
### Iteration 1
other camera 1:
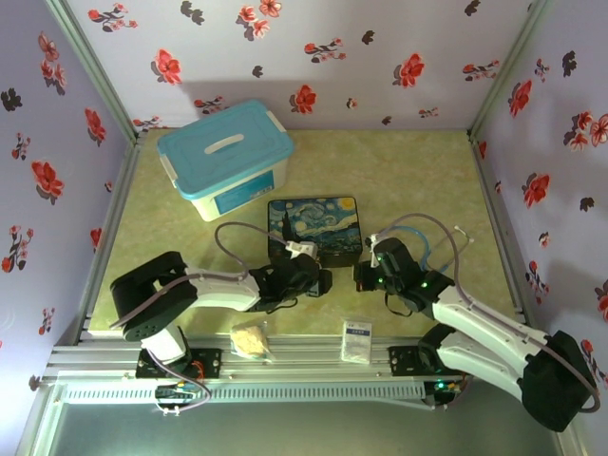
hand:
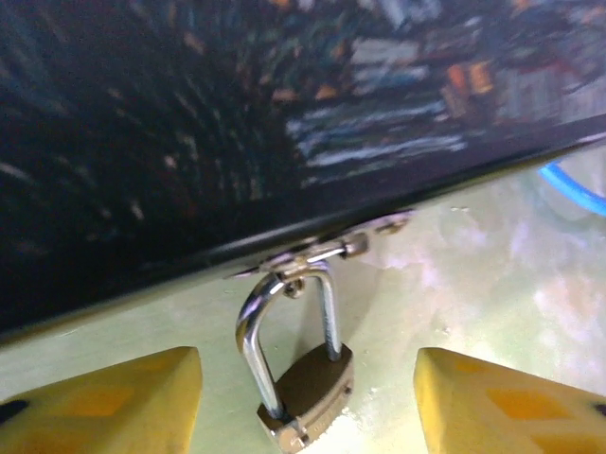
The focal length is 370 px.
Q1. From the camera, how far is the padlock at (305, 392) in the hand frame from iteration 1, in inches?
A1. Roughly 3.8in.

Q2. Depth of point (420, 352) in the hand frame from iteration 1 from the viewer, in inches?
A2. Roughly 3.5in.


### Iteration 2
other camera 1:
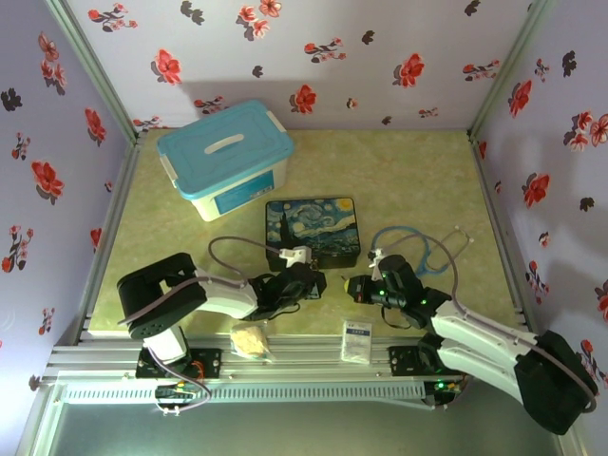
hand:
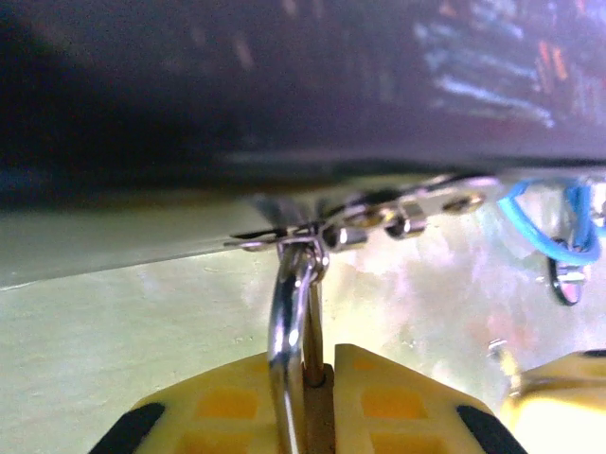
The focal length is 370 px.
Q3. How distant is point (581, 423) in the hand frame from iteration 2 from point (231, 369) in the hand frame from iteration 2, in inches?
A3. Roughly 3.6in.

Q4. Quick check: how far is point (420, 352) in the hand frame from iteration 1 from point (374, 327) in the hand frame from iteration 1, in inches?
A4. Roughly 1.9in.

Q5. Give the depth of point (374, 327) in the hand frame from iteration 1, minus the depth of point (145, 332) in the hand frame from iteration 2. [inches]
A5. 1.8in.

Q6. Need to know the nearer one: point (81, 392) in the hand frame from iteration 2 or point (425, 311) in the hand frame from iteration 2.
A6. Point (81, 392) in the hand frame from iteration 2.

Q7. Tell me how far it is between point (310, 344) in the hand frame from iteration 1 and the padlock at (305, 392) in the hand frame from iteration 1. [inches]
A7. Roughly 1.2in.

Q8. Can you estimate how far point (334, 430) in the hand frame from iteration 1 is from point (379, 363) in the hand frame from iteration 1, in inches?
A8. Roughly 1.1in.

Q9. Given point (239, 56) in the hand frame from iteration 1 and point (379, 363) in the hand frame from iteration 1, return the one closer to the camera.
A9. Point (239, 56) in the hand frame from iteration 1.

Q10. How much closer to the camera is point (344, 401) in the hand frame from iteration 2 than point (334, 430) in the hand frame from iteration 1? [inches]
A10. 2.3in.

